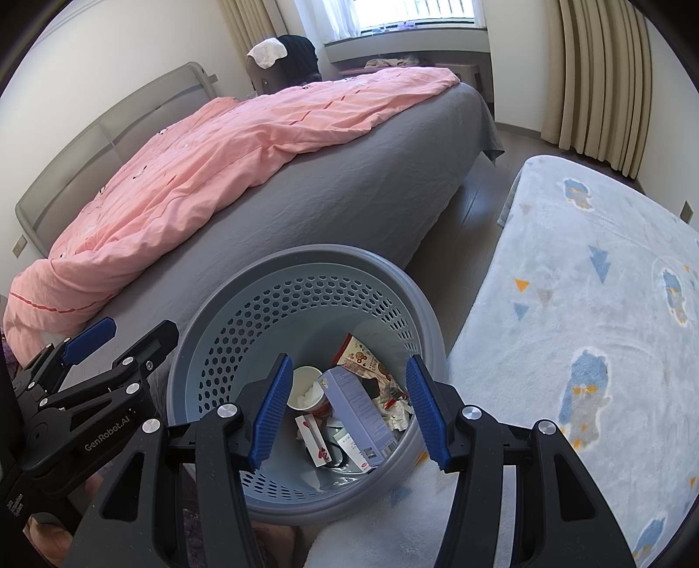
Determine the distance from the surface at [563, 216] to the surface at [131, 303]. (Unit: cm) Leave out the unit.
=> 60.1
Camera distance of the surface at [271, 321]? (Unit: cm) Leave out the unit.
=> 34.1
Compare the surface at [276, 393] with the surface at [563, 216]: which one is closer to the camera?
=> surface at [276, 393]
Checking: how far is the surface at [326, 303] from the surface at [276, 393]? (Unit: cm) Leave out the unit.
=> 24.5
